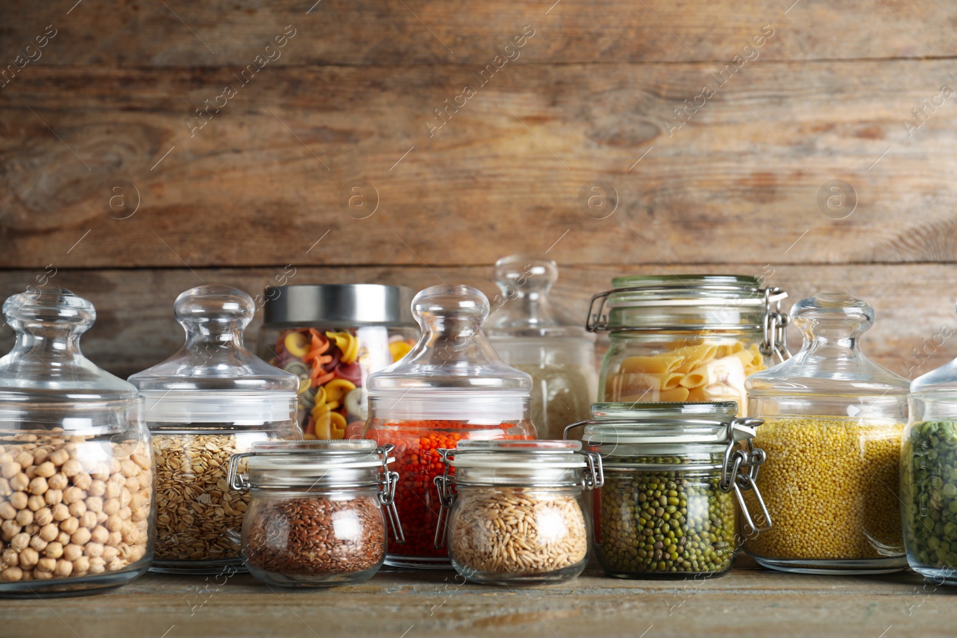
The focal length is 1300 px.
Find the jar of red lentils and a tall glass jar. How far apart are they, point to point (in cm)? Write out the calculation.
Jar of red lentils: pixel (441, 409), depth: about 80.9 cm
Tall glass jar: pixel (210, 427), depth: about 80.4 cm
Offset across the image: about 14.3 cm
Depth offset = 80.9 - 80.4 = 0.5 cm
Total distance = sqrt(offset across the image^2 + depth offset^2) = sqrt(14.3^2 + 0.5^2) = 14.3 cm
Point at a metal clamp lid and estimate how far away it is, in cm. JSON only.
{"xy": [768, 322], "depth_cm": 89.8}
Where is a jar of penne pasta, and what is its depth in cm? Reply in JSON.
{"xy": [687, 336], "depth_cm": 87.5}
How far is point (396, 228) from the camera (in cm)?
103.4
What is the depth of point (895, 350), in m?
1.020
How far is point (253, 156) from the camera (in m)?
1.035
